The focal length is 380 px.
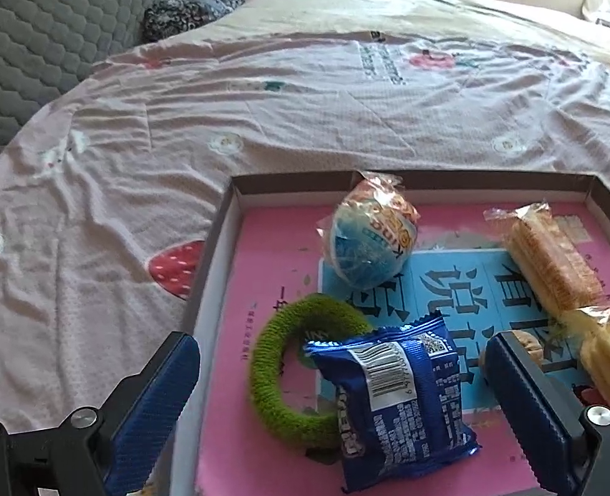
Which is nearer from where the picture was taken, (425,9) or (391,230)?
(391,230)

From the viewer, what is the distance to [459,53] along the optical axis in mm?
542

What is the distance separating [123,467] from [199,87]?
49.0 centimetres

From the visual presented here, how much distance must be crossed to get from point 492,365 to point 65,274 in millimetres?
296

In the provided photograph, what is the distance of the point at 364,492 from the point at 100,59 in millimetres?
938

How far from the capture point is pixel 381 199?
22.1cm

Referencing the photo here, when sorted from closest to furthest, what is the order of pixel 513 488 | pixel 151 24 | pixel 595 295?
pixel 513 488, pixel 595 295, pixel 151 24

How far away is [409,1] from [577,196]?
3.329 ft

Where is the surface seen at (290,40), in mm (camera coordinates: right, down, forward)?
(-31, -354, 593)

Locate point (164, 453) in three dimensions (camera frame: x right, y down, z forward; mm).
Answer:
(-68, 96, 154)

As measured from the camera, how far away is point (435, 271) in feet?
0.79

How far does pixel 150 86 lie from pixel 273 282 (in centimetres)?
41.8

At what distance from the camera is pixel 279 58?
1.730 ft

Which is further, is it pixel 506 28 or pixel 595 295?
pixel 506 28

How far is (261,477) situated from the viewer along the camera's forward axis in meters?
0.16

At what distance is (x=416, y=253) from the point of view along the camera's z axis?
0.834 feet

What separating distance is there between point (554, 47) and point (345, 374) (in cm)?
81.8

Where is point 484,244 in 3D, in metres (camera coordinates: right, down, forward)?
(0.127, -0.001, 0.253)

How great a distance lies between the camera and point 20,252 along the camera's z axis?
0.28 metres

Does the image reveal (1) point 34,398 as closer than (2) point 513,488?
No

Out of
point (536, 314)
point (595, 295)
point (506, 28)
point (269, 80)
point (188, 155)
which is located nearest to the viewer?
point (595, 295)

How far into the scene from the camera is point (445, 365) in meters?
0.16

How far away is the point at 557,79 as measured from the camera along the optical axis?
0.46 meters
